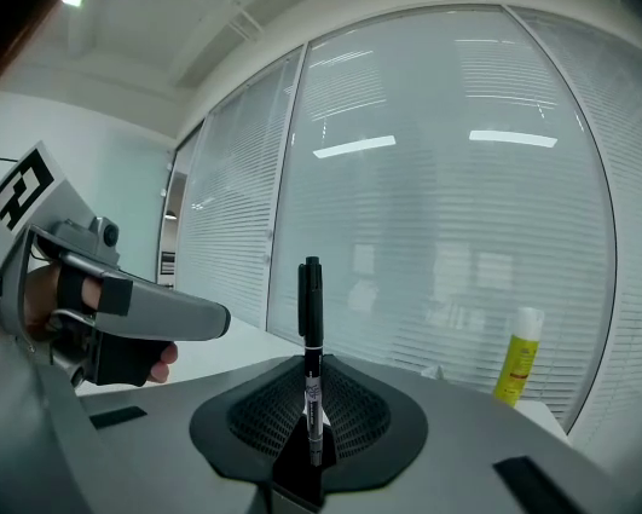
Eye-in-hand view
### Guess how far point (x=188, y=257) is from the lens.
approximately 43.3 inches

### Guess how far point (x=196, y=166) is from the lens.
approximately 48.0 inches

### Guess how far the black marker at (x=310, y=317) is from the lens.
approximately 3.8 inches

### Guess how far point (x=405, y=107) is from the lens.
approximately 18.0 inches

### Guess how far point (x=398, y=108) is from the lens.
approximately 18.5 inches

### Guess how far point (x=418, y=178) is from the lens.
approximately 17.2 inches

